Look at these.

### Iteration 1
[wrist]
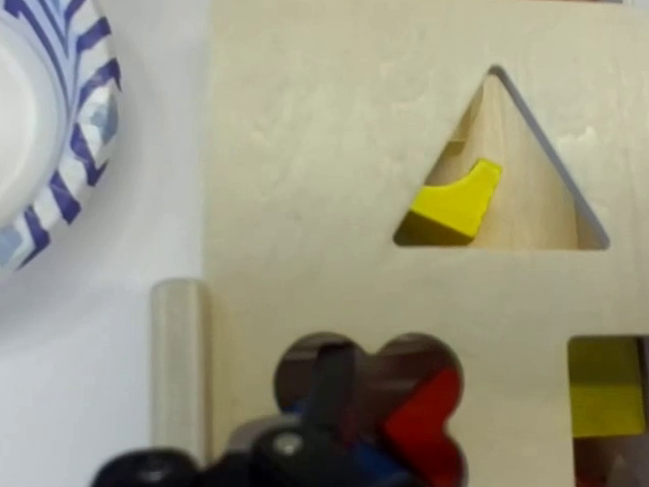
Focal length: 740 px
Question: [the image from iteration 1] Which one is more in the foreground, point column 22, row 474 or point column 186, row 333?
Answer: point column 186, row 333


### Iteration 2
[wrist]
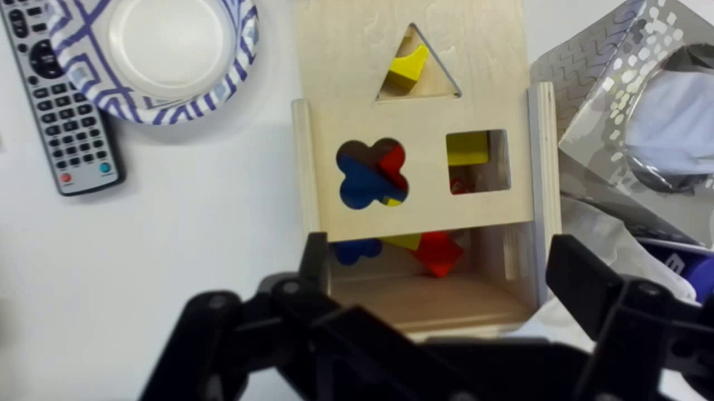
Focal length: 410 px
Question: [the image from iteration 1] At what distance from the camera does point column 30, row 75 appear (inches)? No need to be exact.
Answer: 11

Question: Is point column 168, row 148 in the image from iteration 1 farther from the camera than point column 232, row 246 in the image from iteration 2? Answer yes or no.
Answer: No

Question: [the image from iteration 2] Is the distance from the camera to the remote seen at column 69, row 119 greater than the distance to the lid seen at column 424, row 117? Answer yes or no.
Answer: Yes

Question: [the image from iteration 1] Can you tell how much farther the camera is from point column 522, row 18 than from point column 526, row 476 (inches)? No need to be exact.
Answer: 1

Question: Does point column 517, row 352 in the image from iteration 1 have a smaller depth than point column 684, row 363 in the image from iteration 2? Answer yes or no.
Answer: No

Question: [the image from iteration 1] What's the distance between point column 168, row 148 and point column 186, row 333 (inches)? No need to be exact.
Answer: 6

